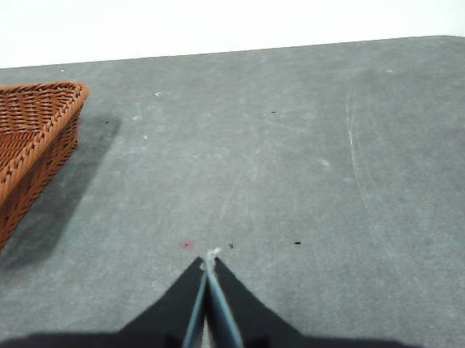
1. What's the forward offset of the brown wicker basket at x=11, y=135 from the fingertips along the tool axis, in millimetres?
342
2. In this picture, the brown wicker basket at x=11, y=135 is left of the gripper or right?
left
